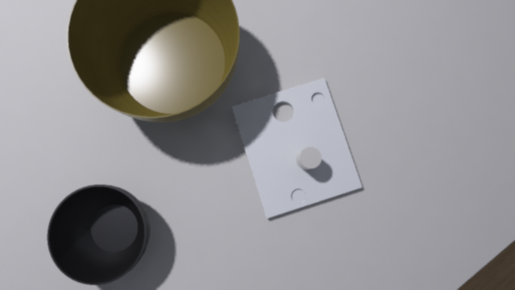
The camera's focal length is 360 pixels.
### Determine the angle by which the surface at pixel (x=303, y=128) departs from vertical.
~90°.

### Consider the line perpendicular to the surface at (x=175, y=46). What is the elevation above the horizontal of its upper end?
~90°.

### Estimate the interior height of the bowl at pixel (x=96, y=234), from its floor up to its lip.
~6.2 centimeters.

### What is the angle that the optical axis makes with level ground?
~84°.

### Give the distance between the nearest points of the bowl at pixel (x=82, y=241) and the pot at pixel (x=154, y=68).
~9.8 centimeters.

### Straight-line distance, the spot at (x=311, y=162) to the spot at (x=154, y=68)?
~28.5 centimeters.

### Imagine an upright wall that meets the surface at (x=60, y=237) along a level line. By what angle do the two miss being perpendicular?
~76°.

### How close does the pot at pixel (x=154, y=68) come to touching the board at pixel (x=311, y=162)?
~2.8 centimeters.

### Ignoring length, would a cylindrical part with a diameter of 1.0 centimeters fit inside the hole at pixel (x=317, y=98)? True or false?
True.

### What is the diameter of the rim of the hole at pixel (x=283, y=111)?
~3.3 centimeters.

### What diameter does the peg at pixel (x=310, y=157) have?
~3.1 centimeters.

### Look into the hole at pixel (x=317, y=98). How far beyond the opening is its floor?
~0.5 centimeters.

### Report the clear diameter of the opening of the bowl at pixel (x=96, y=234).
~12.7 centimeters.

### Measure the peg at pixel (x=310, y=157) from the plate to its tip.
~4.3 centimeters.

